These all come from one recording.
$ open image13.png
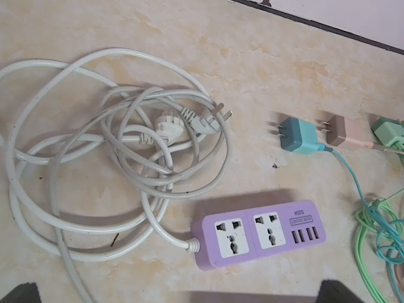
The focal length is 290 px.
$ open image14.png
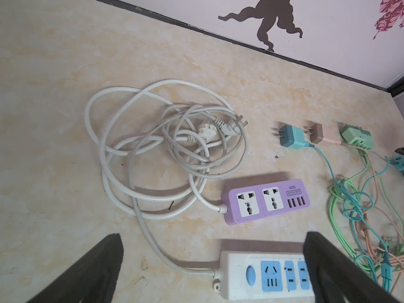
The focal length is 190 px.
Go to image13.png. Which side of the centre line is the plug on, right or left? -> right
